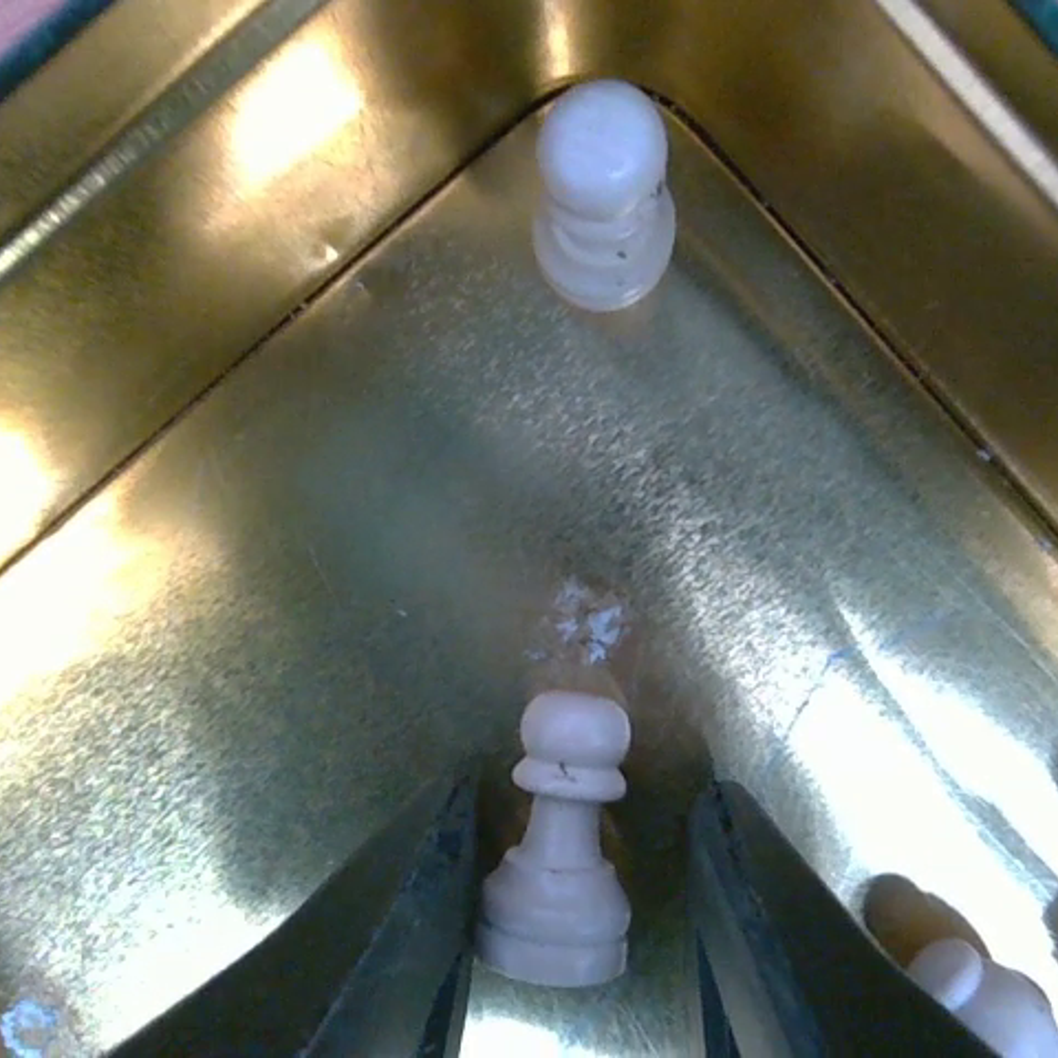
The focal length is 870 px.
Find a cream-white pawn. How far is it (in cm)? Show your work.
Pixel: (552, 926)
Edge pixels: (547, 983), (576, 694)
Apparent size = √((576 − 547)² + (983 − 694)²) = 290 px
Actual size ≈ 2.9 cm
Depth = focal length × actual size / apparent size = 870 × 2.9 / 290 = 8.7 cm
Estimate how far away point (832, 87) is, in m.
0.069
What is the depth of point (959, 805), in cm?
9.6
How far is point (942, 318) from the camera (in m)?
0.083
